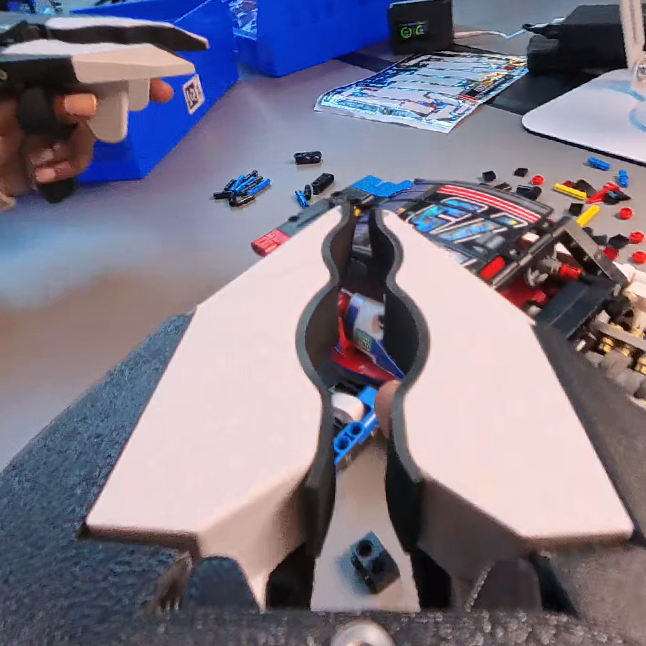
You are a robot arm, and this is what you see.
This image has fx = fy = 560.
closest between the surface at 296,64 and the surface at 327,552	the surface at 327,552
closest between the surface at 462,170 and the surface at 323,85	the surface at 462,170
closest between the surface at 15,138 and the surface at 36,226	the surface at 15,138
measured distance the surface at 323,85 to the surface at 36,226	33.4 centimetres
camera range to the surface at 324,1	63.2 centimetres
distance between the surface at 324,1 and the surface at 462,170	36.1 centimetres
